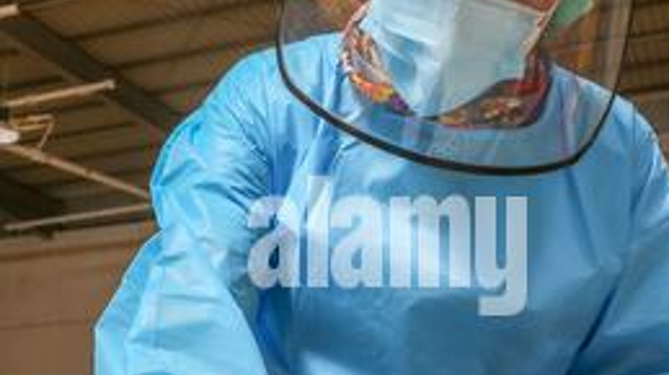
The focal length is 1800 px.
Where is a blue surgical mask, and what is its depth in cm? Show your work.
Location: (448, 37)
Endpoints: (362, 19), (528, 55)
Apparent size = sqrt((528 - 362)^2 + (55 - 19)^2) = 170 px
True size: about 13.9 cm
Depth = focal length * true size / apparent size = 1800 * 13.9 / 170 = 147.2 cm
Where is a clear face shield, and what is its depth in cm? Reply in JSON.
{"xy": [455, 21], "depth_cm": 145.2}
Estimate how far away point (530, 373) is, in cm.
156.7
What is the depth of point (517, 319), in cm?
153.1
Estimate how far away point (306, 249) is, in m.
1.51
